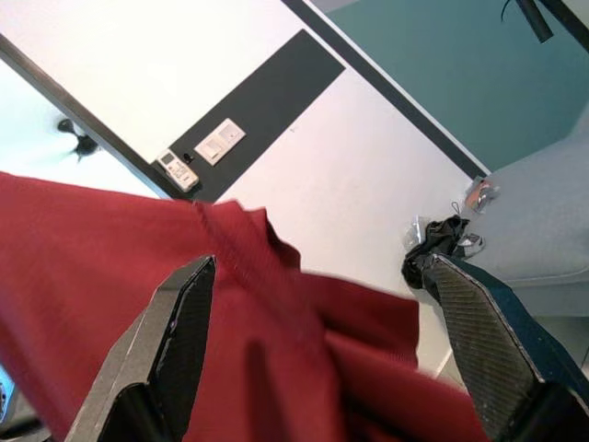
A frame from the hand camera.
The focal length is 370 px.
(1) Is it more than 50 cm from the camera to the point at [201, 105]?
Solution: yes
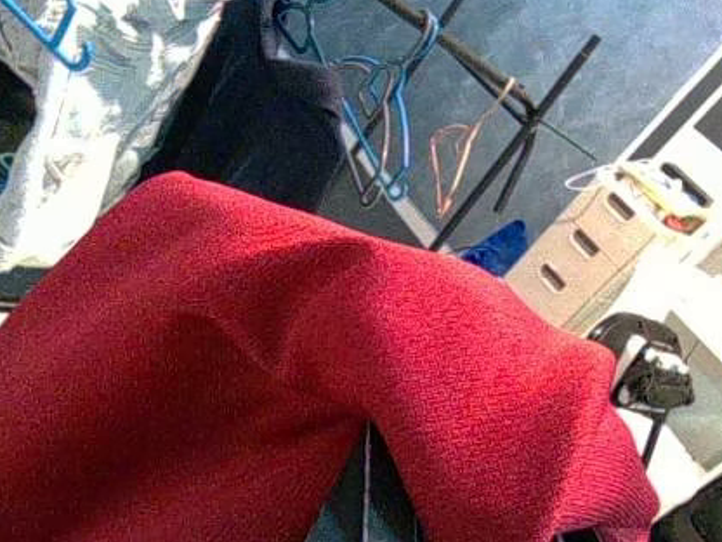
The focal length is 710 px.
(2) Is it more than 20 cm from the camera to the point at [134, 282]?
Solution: no
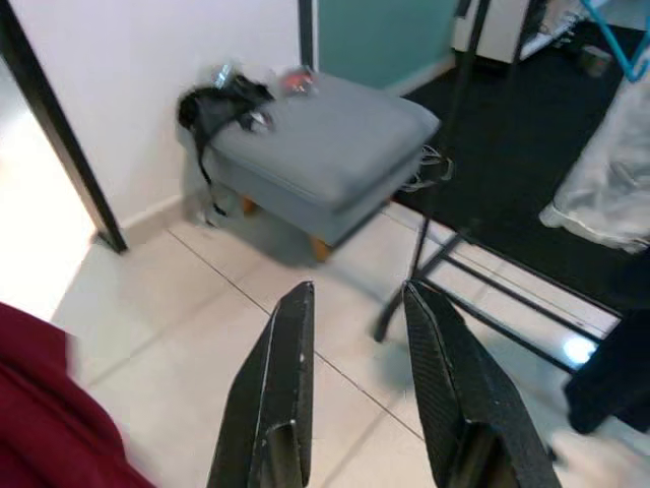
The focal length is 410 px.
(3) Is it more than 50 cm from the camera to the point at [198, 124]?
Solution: yes
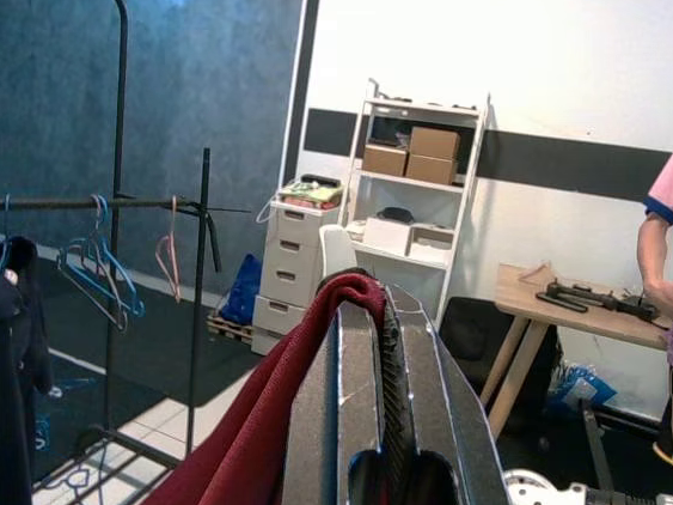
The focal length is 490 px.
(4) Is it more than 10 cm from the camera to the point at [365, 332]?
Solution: no
